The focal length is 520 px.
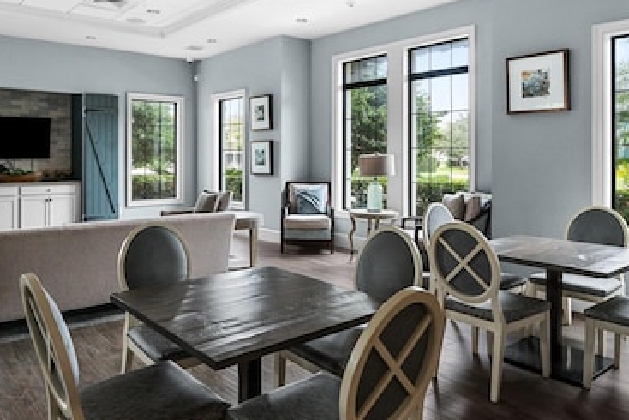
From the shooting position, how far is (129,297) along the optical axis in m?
2.31

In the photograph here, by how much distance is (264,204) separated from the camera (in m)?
7.91

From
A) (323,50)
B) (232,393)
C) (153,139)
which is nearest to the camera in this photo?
(232,393)

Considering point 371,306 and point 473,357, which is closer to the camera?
point 371,306

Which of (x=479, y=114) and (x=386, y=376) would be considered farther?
(x=479, y=114)

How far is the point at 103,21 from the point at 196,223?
388 cm

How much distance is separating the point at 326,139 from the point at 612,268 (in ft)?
15.8

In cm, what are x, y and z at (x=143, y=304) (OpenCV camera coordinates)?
(-72, 39, 220)

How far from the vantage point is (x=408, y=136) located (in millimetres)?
6596

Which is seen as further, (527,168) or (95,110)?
(95,110)

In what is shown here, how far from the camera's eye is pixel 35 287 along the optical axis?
1531 millimetres

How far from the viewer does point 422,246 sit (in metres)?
5.33

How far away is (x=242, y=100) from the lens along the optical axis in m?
8.23

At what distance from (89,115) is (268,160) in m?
2.92

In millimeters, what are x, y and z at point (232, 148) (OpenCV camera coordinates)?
(-1402, -1057, 8678)

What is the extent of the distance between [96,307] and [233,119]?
4849mm

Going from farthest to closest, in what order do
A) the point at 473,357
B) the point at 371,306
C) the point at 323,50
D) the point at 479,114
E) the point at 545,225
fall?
the point at 323,50
the point at 479,114
the point at 545,225
the point at 473,357
the point at 371,306

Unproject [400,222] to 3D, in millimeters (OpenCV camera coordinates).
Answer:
(1032, 122, 6544)

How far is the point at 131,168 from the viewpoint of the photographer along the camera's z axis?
8.48 metres

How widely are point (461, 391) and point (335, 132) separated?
4.78 meters

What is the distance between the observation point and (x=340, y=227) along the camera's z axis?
7.31 meters

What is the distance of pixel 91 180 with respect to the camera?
7.98 meters

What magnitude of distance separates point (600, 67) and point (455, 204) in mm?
1819
